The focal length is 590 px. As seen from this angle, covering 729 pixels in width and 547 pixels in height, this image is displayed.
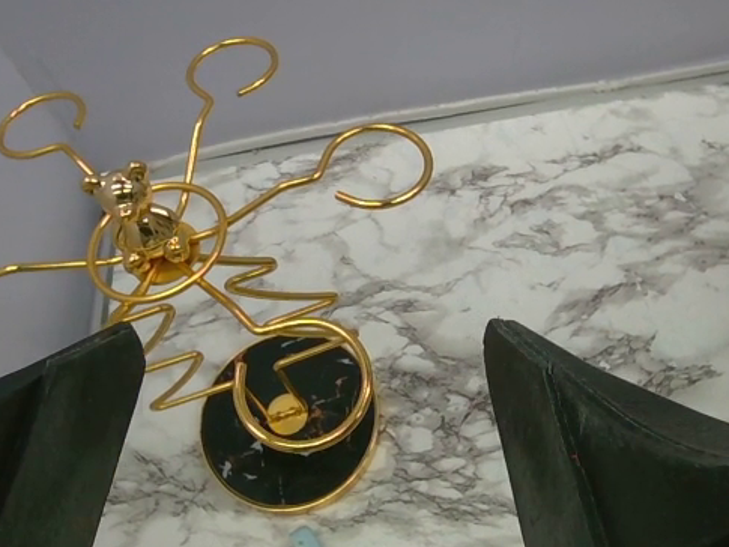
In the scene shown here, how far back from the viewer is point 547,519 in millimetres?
110

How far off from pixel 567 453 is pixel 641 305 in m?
0.491

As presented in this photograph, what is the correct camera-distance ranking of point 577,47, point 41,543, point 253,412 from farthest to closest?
1. point 577,47
2. point 253,412
3. point 41,543

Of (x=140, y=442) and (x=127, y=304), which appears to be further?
(x=140, y=442)

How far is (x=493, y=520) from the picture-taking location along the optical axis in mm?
461

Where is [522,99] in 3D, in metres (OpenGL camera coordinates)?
(0.184, 0.203, -0.690)

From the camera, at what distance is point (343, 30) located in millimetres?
603

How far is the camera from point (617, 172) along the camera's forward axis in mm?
621

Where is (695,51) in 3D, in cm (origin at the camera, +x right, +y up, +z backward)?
(38.1, 25.6, -68.3)

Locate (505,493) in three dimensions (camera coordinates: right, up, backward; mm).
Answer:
(111, -173, -471)

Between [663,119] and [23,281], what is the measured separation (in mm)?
679

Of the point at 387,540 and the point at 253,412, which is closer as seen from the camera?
the point at 387,540

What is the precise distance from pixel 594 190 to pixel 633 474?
0.582 meters

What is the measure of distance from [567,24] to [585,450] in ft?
2.104

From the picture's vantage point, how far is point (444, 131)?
0.678 metres

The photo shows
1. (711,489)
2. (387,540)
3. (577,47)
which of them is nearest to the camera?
(711,489)

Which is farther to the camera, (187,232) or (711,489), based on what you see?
(187,232)

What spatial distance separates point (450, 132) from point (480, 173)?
0.069 m

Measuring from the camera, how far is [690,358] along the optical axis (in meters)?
0.511

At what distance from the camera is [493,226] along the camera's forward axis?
0.602m

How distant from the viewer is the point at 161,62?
1.983 ft

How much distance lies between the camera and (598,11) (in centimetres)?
62.3

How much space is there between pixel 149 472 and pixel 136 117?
15.42 inches
